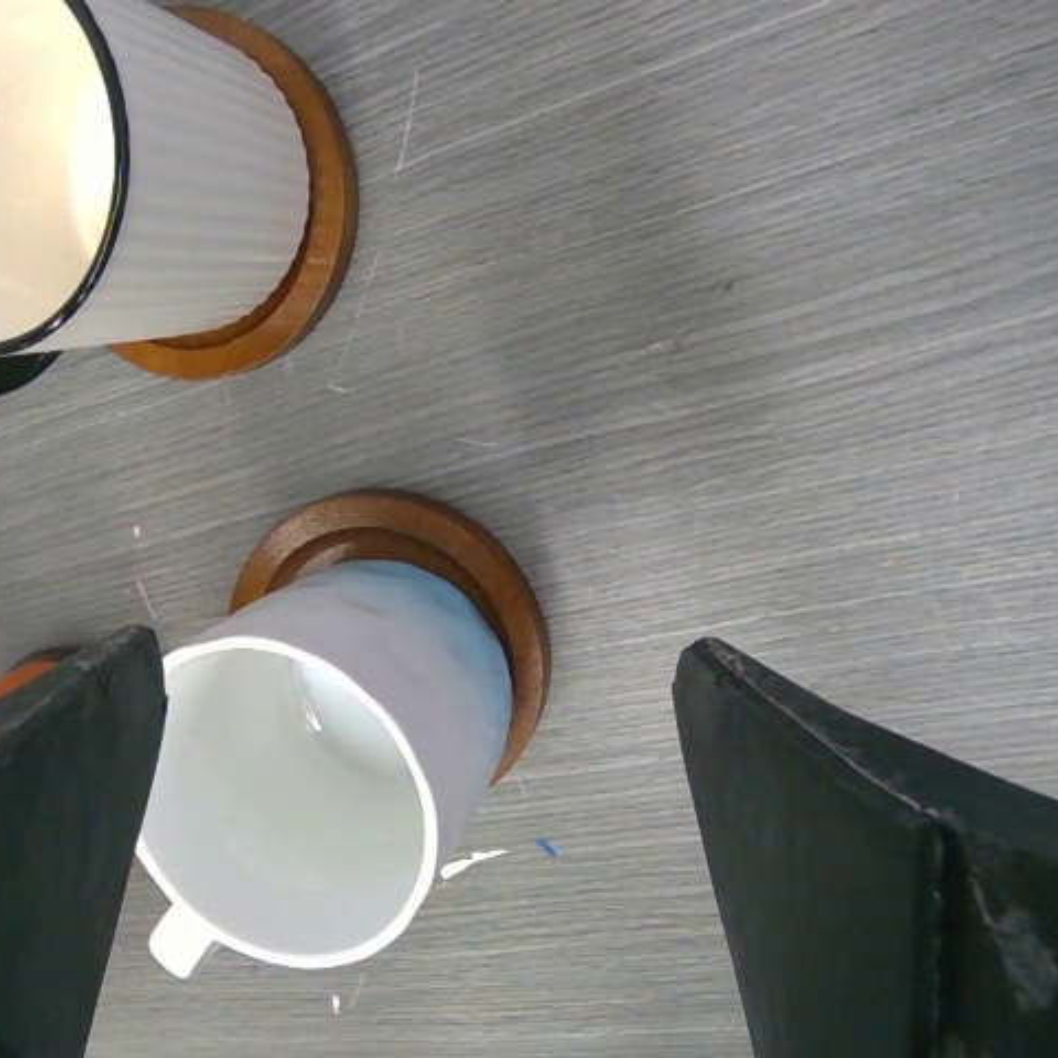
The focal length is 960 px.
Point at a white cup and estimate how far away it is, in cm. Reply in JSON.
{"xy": [333, 671], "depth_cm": 21.5}
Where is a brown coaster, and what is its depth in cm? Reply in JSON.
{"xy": [353, 527], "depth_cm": 30.3}
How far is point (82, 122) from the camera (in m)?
0.28
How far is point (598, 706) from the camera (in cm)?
30.1
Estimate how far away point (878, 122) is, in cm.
24.0
